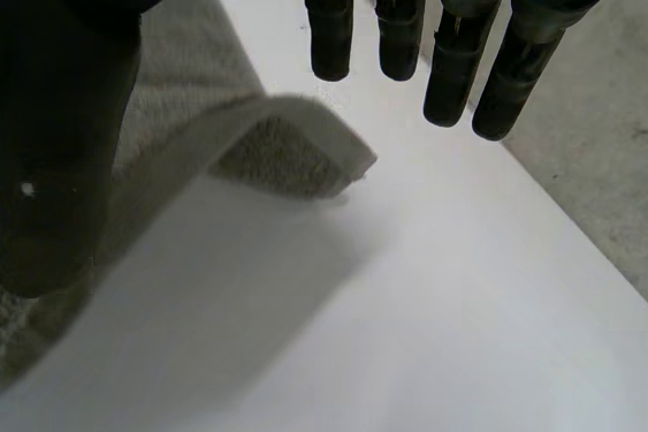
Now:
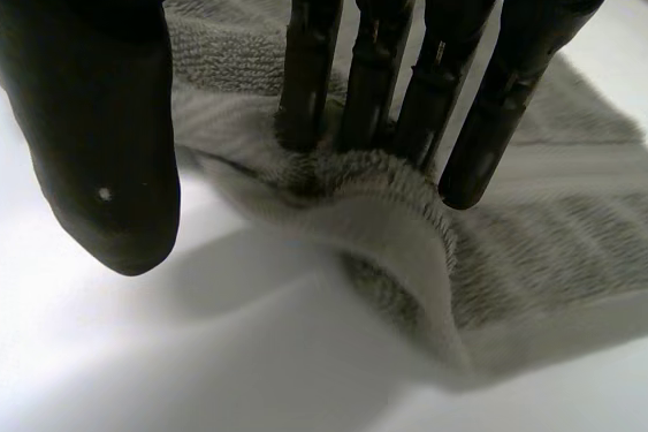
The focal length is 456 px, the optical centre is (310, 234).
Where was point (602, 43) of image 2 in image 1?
[297, 27]
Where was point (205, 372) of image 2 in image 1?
out of view
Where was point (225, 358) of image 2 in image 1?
out of view
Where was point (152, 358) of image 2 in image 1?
out of view
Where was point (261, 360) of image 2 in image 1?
out of view
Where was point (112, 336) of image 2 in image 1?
out of view
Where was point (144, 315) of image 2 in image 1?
out of view
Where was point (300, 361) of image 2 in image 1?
out of view
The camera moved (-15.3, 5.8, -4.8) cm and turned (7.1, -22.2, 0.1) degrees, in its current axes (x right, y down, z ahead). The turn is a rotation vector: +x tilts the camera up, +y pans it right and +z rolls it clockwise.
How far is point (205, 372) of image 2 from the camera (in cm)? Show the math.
Match in image 1: out of view, so can't triangulate
Depth by eye ≈ 26.5 cm
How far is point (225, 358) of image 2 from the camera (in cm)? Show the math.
Match in image 1: out of view, so can't triangulate
Depth by eye ≈ 27.0 cm
